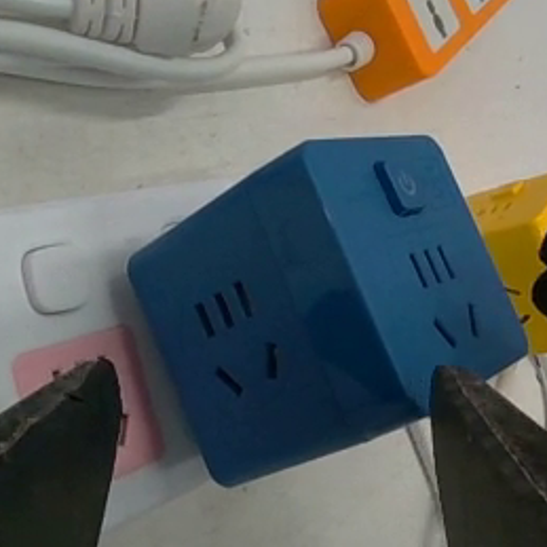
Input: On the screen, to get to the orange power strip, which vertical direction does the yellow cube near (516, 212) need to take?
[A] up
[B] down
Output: A
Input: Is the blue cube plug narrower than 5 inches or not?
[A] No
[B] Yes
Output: B
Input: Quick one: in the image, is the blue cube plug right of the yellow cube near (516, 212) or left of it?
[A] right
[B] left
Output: B
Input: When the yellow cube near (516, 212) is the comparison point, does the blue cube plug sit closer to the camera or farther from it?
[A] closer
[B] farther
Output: A
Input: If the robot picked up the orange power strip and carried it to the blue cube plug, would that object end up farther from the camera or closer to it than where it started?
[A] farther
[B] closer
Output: B
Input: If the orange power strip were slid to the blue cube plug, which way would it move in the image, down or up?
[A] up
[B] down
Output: B
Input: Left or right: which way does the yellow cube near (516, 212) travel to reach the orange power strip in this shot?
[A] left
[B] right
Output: A
